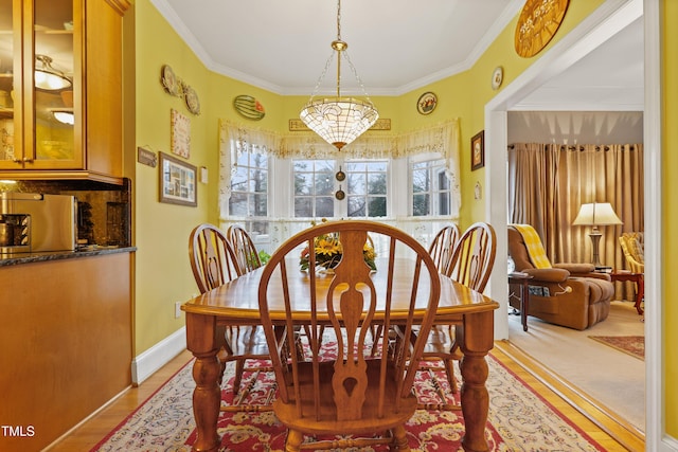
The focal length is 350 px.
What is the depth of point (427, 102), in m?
4.020
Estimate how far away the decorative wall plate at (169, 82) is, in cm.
269.1
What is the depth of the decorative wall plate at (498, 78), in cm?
297.7
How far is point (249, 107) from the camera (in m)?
3.957
